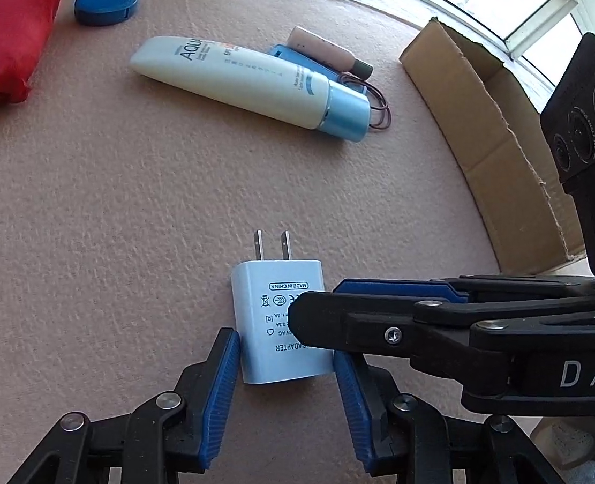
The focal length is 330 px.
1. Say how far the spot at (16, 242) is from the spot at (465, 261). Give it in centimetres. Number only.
25.7
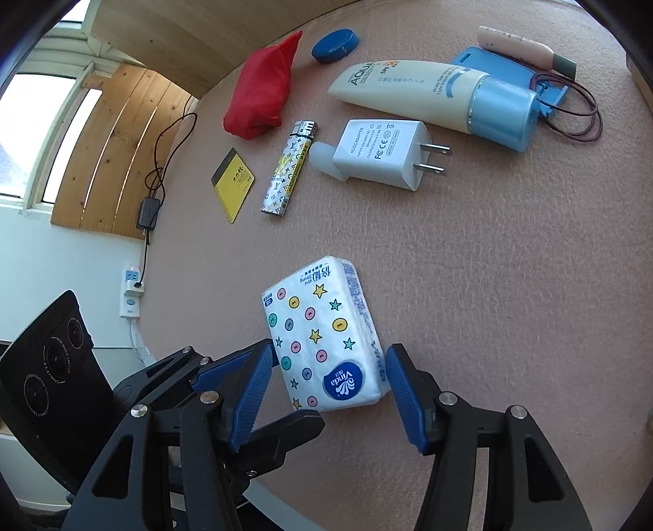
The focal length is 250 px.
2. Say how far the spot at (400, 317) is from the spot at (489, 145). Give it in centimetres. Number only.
10.3
